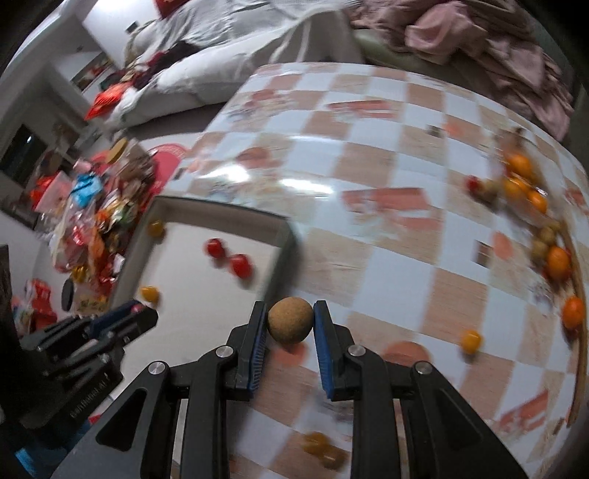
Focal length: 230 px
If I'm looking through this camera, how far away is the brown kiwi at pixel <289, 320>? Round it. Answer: I'd estimate 0.11 metres.
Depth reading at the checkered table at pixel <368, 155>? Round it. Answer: Looks like 0.24 metres.
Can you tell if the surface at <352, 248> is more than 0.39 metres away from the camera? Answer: no
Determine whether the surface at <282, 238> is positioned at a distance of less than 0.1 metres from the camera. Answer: no
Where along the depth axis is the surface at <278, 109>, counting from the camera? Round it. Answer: Somewhere near 0.32 metres.
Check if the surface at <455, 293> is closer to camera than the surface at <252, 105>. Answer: yes
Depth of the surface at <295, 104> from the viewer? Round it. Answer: About 0.31 metres.
